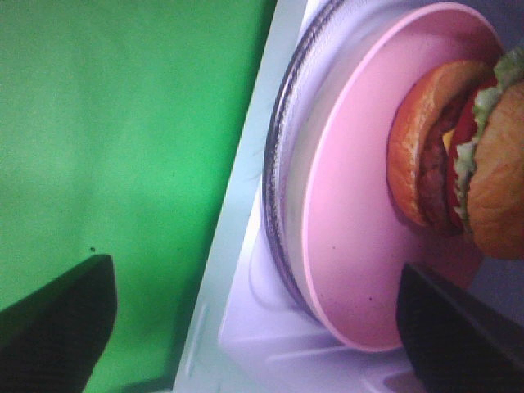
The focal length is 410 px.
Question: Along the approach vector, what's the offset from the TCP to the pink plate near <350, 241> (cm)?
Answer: ~11.2 centimeters

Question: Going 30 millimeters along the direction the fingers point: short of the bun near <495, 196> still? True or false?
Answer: true

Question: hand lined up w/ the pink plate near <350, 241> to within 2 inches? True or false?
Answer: false

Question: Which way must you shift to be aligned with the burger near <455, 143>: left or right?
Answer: right

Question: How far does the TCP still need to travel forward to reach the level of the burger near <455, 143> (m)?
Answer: ~0.100 meters

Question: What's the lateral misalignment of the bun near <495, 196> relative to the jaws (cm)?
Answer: 11.2 centimeters to the right

